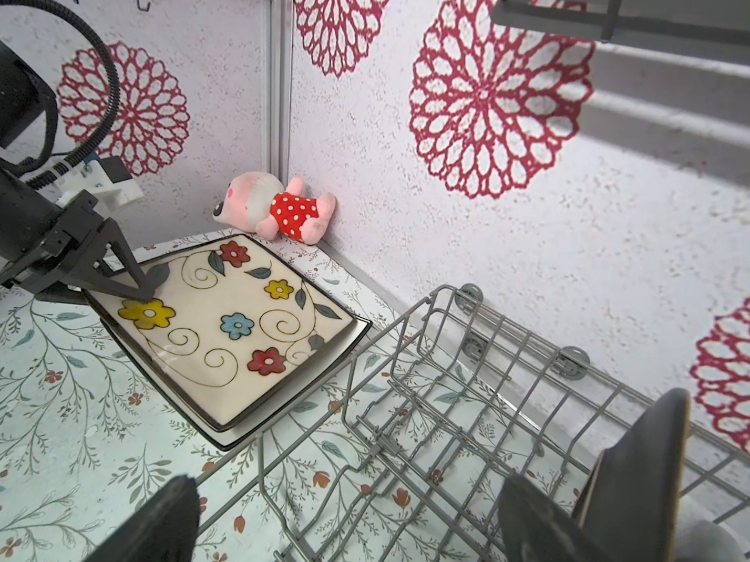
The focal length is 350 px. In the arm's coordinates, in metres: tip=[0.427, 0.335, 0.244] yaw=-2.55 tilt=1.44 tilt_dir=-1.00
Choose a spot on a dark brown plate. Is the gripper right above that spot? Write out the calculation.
Dark brown plate: at (641, 480)
Going straight down, the gripper lands: below the picture
Offset right in the picture ≈ 0.119 m
Offset up in the picture ≈ 0.024 m
Picture right, in the arm's axes = (cos(yaw), sin(yaw)) = (cos(-2.55), sin(-2.55)) = (-0.830, -0.558)
Picture up, in the arm's axes = (-sin(yaw), cos(yaw)) = (0.558, -0.830)
Move = offset right × picture right + offset up × picture up = 0.119 × (-0.830, -0.558) + 0.024 × (0.558, -0.830) = (-0.085, -0.086) m
New position = tip + move = (0.427, 0.335) + (-0.085, -0.086) = (0.342, 0.249) m
Length of the move = √((-0.085)² + (-0.086)²) = 0.121 m
Lined up (within 0.02 m)? 0.121 ≥ 0.02, so no
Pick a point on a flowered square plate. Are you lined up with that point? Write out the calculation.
Flowered square plate: at (232, 339)
Going straight down, the gripper lands: below the picture
Offset right in the picture ≈ -0.100 m
Offset up in the picture ≈ 0.236 m
Picture right, in the arm's axes = (cos(yaw), sin(yaw)) = (cos(-2.55), sin(-2.55)) = (-0.830, -0.558)
Picture up, in the arm's axes = (-sin(yaw), cos(yaw)) = (0.558, -0.830)
Move = offset right × picture right + offset up × picture up = -0.100 × (-0.830, -0.558) + 0.236 × (0.558, -0.830) = (0.215, -0.140) m
New position = tip + move = (0.427, 0.335) + (0.215, -0.140) = (0.642, 0.195) m
Length of the move = √(0.215² + (-0.140)²) = 0.257 m
Lined up (within 0.02 m)? 0.257 ≥ 0.02, so no
